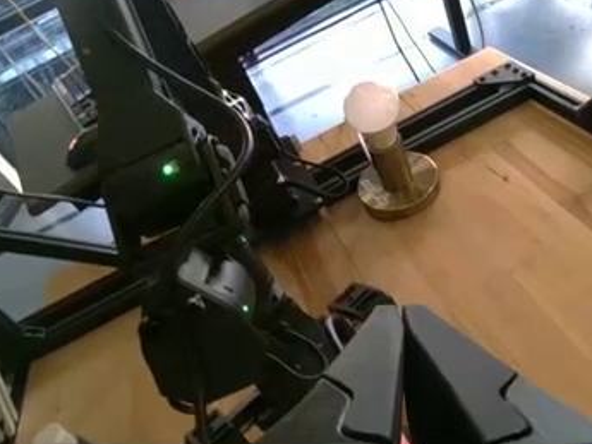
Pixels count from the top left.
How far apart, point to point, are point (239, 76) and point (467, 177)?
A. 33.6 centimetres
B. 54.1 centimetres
B. 54.1 centimetres

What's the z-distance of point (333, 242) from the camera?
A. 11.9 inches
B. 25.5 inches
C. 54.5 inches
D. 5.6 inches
B. 25.5 inches

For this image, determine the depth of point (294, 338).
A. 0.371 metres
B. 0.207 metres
A. 0.371 metres

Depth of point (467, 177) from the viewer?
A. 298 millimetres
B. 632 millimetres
B. 632 millimetres

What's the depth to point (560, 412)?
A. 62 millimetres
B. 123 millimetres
A. 62 millimetres

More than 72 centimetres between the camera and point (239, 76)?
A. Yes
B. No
A. Yes

